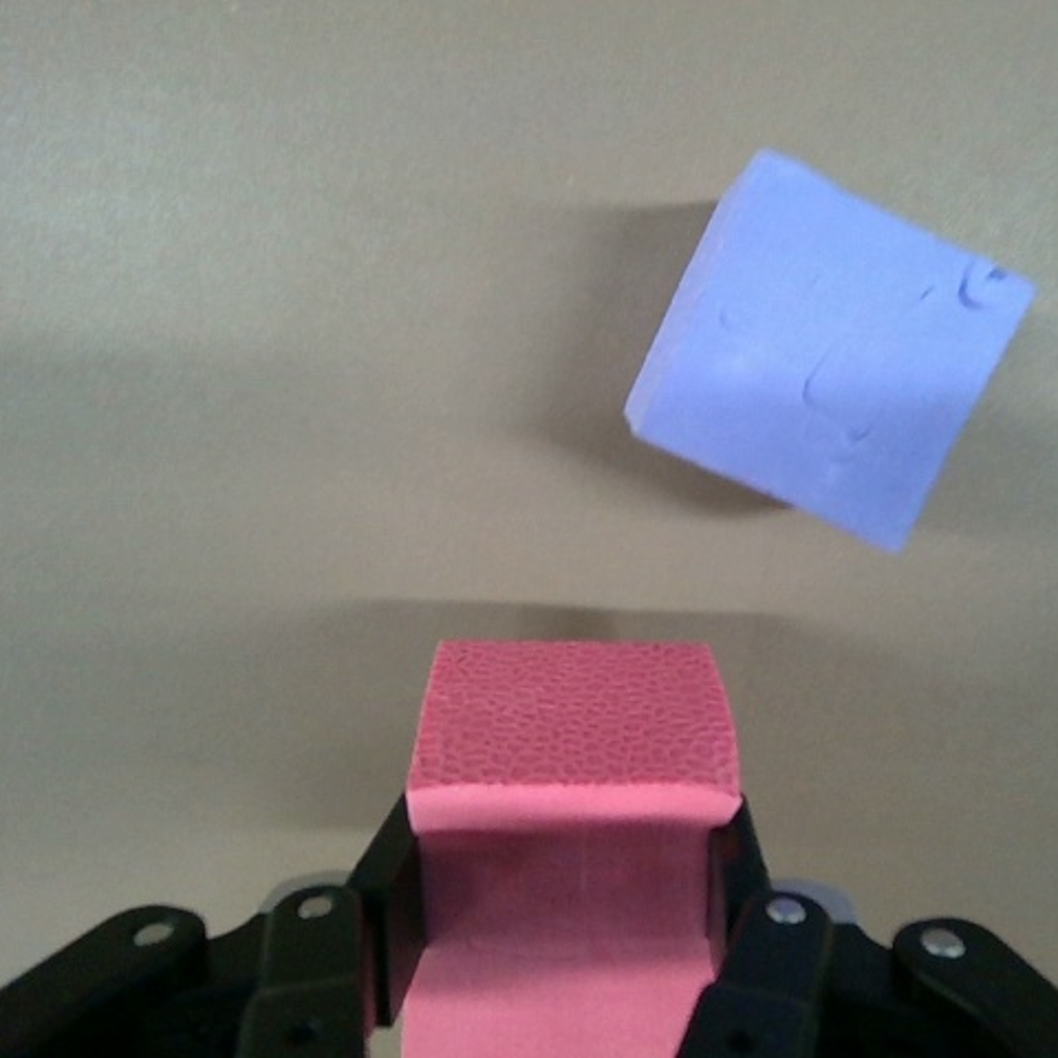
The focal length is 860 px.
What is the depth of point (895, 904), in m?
0.264
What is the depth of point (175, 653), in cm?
23.4
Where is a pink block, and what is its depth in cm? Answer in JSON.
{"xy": [571, 776], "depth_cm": 14.6}
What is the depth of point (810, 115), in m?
0.211
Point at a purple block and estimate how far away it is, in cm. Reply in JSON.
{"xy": [832, 340], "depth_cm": 16.8}
